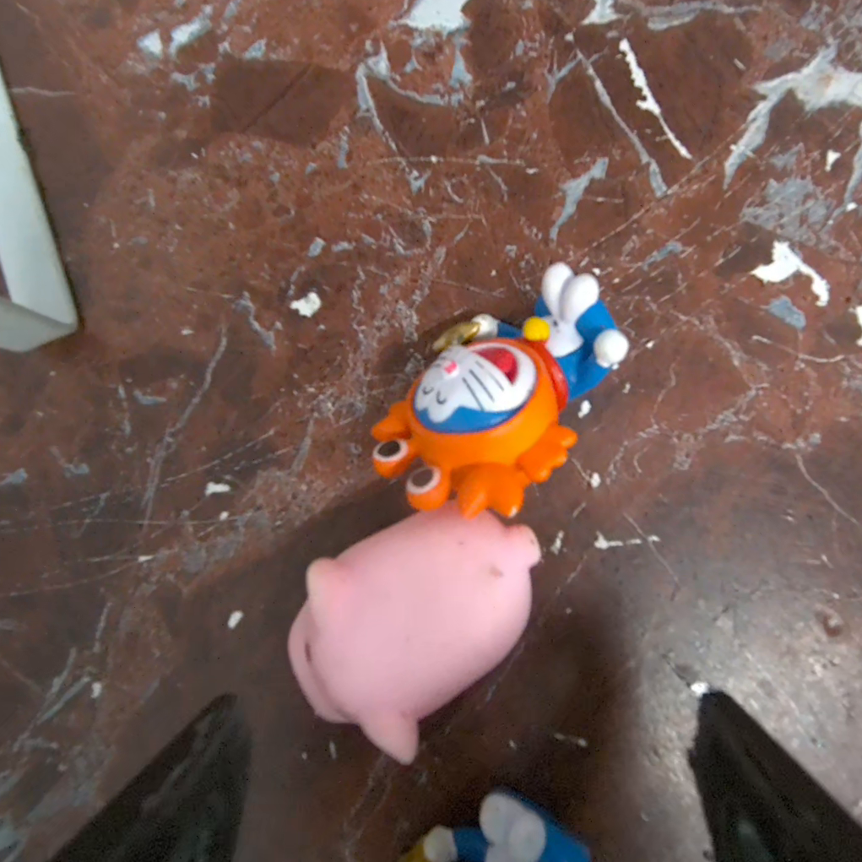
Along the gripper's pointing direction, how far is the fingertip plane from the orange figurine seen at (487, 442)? 2.2 centimeters
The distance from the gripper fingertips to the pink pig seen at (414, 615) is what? 2.0 centimeters
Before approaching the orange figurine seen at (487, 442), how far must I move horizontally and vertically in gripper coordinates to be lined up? 0.4 centimeters to the right, 3.9 centimeters up
